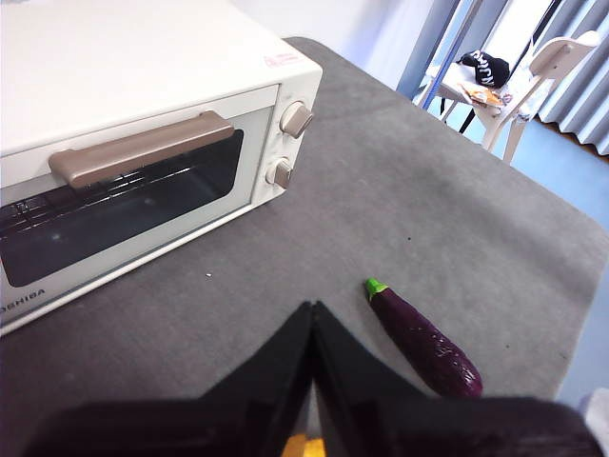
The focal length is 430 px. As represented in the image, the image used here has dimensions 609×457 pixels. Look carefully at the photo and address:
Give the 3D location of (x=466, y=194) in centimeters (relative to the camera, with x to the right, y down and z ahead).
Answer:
(26.5, -5.9, 74.1)

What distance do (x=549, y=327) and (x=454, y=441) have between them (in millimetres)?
610

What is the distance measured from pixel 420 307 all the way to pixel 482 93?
5.357 feet

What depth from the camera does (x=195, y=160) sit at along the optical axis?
0.401 meters

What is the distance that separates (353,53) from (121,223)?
1084 millimetres

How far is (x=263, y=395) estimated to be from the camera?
79 mm

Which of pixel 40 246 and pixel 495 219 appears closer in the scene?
pixel 40 246

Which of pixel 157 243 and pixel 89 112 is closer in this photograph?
pixel 89 112

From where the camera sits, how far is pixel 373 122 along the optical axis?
2.729ft

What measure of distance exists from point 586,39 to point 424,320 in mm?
1748

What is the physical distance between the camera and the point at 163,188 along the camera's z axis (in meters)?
0.394

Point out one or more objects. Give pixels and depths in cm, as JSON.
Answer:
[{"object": "white chair", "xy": [533, 76], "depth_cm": 168.1}, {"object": "whole eggplant", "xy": [424, 340], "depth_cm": 45.8}, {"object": "oven", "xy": [144, 144], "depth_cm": 30.9}]

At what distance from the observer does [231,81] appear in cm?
37.6

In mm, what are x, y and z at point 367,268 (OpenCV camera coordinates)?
(72, 51, 555)

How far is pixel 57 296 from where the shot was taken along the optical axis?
0.379 meters

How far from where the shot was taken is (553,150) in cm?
299.2

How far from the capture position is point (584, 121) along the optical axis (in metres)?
3.032

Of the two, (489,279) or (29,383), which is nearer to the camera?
(29,383)
